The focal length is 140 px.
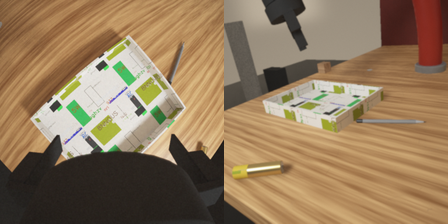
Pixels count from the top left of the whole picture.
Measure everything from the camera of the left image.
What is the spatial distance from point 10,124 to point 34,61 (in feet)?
0.410

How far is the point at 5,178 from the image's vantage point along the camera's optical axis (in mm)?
1063

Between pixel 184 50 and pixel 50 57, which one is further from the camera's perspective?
pixel 184 50

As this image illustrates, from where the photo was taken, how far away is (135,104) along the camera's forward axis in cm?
26.0

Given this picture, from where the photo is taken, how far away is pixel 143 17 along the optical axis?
0.259m

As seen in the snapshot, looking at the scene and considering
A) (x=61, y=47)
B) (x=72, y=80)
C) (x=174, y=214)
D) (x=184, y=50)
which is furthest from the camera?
(x=184, y=50)

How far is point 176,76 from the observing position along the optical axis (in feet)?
0.903

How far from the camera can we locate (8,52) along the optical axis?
221 millimetres

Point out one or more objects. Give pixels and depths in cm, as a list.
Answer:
- pen (176, 64): 26.7 cm
- tray (111, 105): 25.4 cm

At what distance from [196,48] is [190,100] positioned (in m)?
0.131

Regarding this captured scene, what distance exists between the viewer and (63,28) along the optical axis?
0.236 m

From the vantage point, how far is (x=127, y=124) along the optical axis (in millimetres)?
259

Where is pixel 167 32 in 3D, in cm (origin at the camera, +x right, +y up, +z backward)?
(12.0, 17.6, -26.9)

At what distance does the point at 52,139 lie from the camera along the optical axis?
22.3cm

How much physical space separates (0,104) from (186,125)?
1.264 ft

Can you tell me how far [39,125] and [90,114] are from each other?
9.0 cm

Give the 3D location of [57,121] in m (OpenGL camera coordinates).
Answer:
(-0.095, -0.016, -0.240)

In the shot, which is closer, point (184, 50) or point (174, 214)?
point (174, 214)
